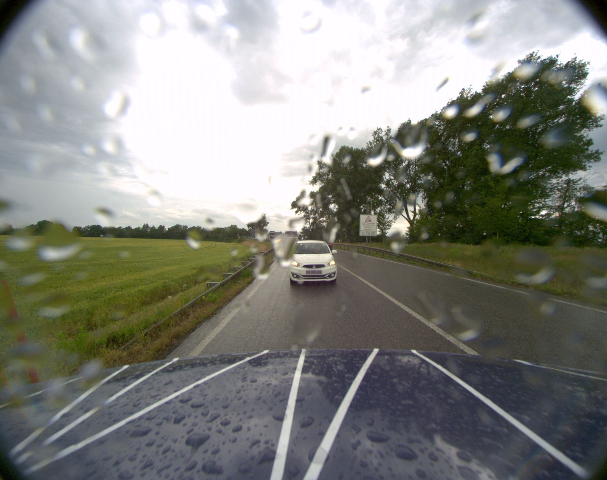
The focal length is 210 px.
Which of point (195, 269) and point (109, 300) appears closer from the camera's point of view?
point (109, 300)

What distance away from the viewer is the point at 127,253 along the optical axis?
32.9m

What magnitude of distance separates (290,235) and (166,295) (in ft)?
114

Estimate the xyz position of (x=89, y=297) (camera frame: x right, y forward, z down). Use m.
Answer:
(-8.25, 8.16, 2.12)

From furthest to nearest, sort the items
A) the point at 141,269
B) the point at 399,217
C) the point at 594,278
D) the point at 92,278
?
the point at 399,217 > the point at 141,269 > the point at 92,278 > the point at 594,278

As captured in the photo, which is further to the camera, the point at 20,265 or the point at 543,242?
the point at 543,242

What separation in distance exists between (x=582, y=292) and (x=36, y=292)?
2009 cm

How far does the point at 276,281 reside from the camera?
8.36 meters

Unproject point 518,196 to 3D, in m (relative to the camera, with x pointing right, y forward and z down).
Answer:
(30.51, 30.47, -6.61)

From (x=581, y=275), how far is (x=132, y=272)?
2485 centimetres

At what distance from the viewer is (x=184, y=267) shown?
1866 centimetres

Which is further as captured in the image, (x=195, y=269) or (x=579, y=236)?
(x=579, y=236)

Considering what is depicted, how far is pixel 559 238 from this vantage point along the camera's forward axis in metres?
26.8

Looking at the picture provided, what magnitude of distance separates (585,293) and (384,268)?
645cm

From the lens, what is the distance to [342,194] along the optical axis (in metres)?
57.7

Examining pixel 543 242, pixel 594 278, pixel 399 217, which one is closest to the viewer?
pixel 594 278

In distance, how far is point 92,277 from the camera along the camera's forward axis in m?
13.1

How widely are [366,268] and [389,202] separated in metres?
49.4

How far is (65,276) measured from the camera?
12.8 m

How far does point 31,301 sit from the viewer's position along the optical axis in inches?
314

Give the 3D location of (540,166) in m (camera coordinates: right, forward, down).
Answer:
(31.87, 28.83, -10.31)

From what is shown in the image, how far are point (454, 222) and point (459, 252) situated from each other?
27.5m

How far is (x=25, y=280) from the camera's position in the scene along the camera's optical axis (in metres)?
11.5
